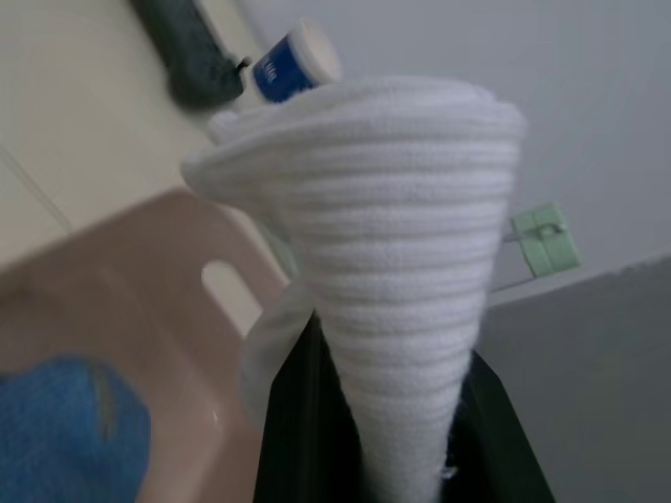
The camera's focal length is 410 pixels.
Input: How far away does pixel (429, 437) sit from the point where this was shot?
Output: roughly 5.5 centimetres
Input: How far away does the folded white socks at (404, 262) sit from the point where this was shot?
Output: roughly 5.4 centimetres
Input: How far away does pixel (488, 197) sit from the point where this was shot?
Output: roughly 5.7 centimetres
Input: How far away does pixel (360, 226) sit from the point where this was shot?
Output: roughly 5.4 centimetres
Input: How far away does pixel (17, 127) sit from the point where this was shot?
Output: roughly 25.1 centimetres
